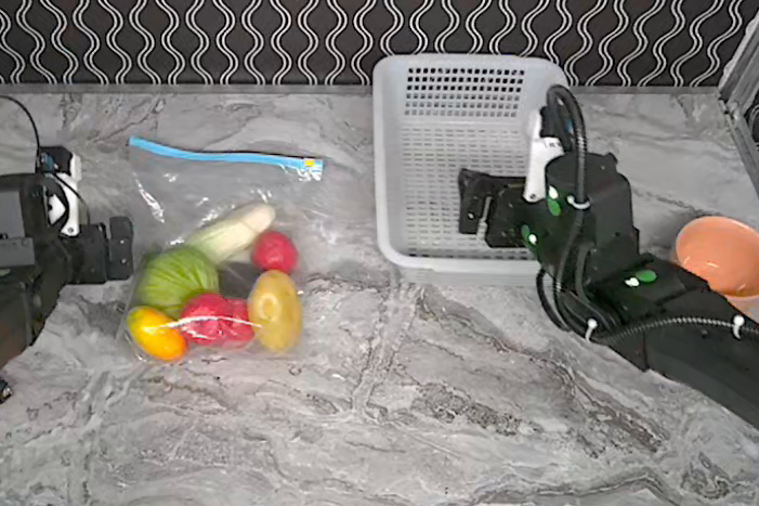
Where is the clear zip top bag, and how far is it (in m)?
(224, 257), 1.019 m
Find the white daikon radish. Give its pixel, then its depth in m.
(224, 238), 1.016 m
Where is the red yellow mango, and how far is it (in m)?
(148, 331), 0.878 m
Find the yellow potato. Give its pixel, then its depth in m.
(275, 298), 0.912 m
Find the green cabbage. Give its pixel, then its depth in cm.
(175, 271), 92.0 cm
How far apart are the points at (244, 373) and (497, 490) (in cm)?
30.6
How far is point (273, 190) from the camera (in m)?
1.09
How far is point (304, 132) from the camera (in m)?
1.19
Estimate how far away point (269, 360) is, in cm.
95.3
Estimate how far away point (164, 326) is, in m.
0.87
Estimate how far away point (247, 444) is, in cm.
89.3
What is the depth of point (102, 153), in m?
1.16
